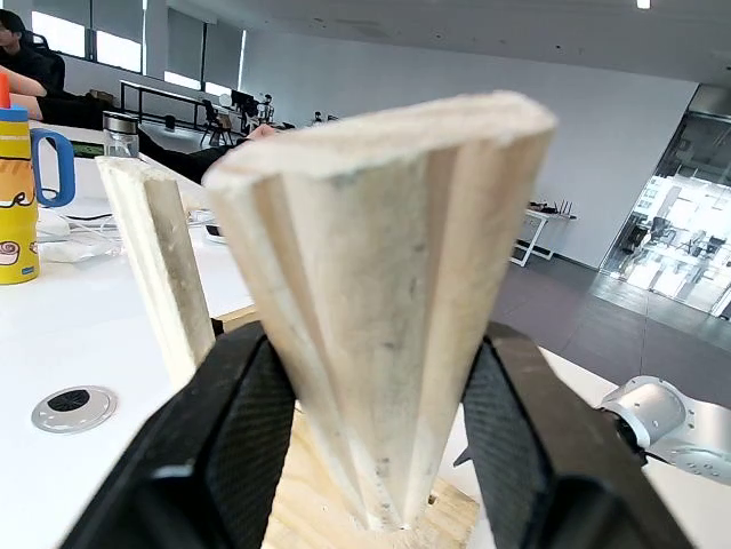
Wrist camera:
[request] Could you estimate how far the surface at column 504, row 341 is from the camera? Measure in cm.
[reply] The image puts the surface at column 504, row 341 at a depth of 7.1cm.
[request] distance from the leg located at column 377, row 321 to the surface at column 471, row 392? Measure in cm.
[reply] The leg located at column 377, row 321 and the surface at column 471, row 392 sit about 3.3cm from each other.
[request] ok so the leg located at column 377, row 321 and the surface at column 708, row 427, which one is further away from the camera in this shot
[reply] Of the leg located at column 377, row 321 and the surface at column 708, row 427, the one with the larger depth is the surface at column 708, row 427.
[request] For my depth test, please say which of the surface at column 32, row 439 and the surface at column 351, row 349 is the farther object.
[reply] Looking at the surface at column 32, row 439 and the surface at column 351, row 349, the one further back is the surface at column 32, row 439.
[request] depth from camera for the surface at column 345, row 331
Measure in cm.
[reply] In camera coordinates, the surface at column 345, row 331 has a depth of 6.3cm.
